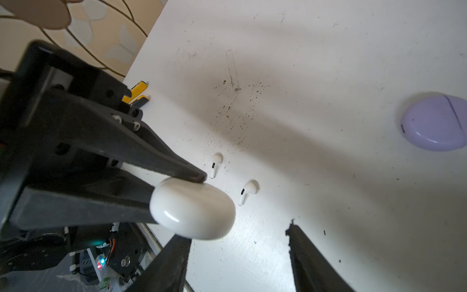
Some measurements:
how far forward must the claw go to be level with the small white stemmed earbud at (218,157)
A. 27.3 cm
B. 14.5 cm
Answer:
B
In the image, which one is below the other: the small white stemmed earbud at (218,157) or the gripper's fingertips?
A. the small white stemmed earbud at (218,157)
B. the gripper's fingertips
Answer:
B
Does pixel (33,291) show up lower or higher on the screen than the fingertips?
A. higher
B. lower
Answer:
B
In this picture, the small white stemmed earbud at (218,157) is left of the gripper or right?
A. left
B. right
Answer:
A
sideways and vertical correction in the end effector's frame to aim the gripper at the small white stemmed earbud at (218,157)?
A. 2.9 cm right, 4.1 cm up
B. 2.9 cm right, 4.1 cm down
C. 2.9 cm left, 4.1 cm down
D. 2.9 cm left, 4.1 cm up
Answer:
C
